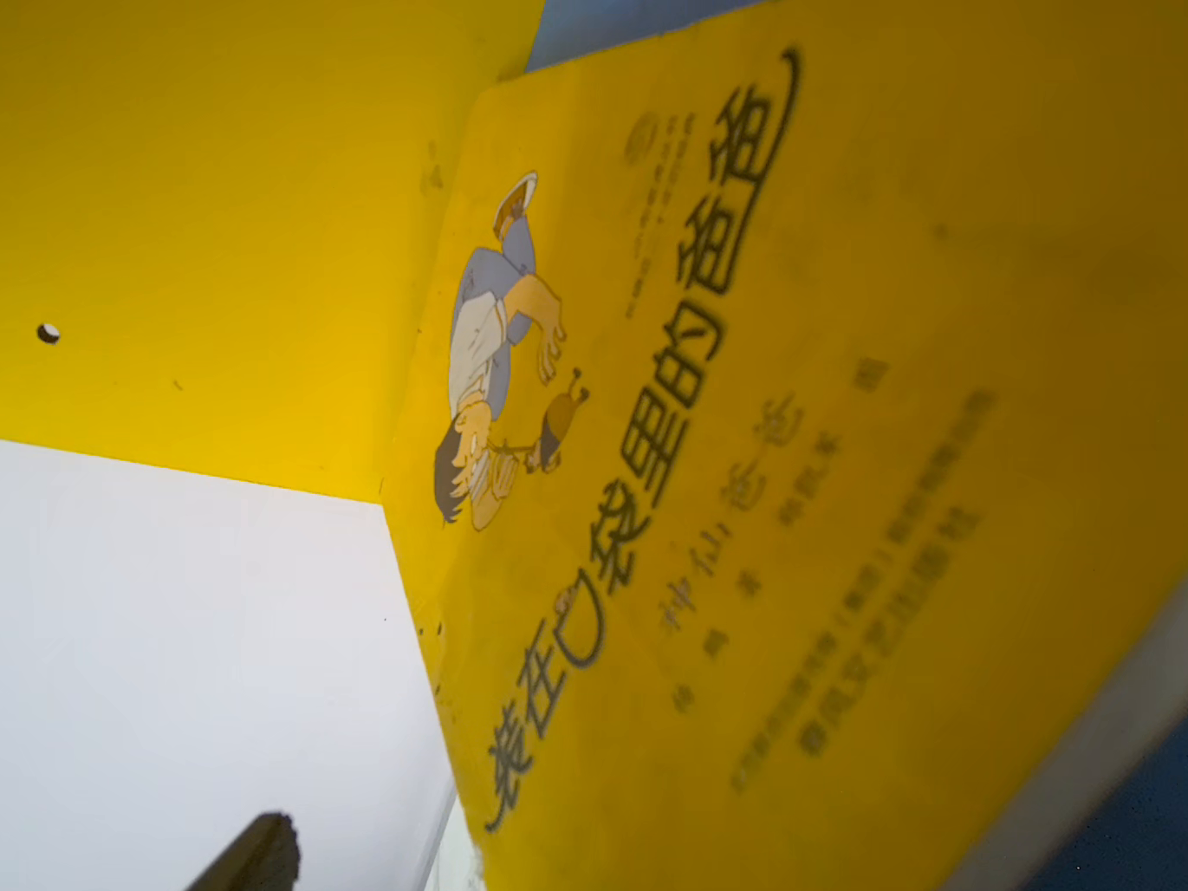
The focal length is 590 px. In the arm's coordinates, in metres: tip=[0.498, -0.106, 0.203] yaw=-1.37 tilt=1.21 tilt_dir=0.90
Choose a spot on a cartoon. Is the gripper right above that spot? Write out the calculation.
Cartoon: at (503, 301)
Going straight down, the gripper lands at: (580, 828)
Error right in the picture ≈ -0.028 m
Error up in the picture ≈ 0.121 m
Picture right, in the arm's axes = (cos(yaw), sin(yaw)) = (cos(-1.37), sin(-1.37)) = (0.199, -0.980)
Picture up, in the arm's axes = (-sin(yaw), cos(yaw)) = (0.980, 0.199)
Move = error right · picture right + error up · picture up = -0.028 · (0.199, -0.980) + 0.121 · (0.980, 0.199) = (0.113, 0.052) m
New position = tip + move = (0.498, -0.106) + (0.113, 0.052) = (0.611, -0.054) m
Length of the move = √(0.113² + 0.052²) = 0.124 m
Lined up (within 0.02 m)? 0.124 ≥ 0.02, so no
